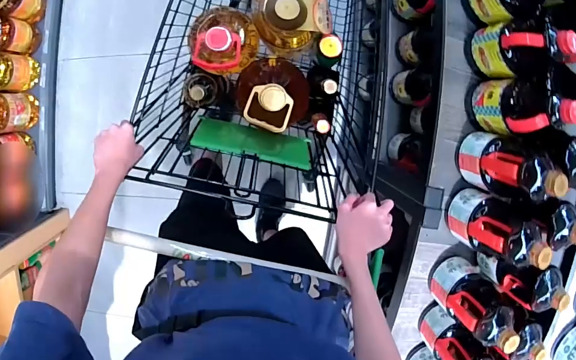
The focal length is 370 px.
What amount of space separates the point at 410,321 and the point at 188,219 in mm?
537

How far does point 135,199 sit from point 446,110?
1.426 metres

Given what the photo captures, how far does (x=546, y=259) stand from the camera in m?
0.438

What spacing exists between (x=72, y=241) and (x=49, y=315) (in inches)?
5.80

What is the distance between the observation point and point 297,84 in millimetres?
826

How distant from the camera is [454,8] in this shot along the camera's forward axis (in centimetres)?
62.4

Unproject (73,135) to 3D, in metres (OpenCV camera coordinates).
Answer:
(-0.884, -0.212, 1.370)

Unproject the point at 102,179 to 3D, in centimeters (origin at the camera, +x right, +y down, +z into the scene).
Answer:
(-27.8, -0.7, 51.4)

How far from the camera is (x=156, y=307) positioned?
487 millimetres

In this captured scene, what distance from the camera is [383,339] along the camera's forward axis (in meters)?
0.502

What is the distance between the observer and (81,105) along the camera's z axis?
53.20 inches

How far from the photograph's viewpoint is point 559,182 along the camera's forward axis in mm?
421

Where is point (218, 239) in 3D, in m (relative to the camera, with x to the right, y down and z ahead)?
(-0.152, 0.130, 0.798)

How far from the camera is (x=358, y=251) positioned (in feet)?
1.942

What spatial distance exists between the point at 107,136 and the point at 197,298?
31.1cm

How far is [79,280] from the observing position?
1.203ft
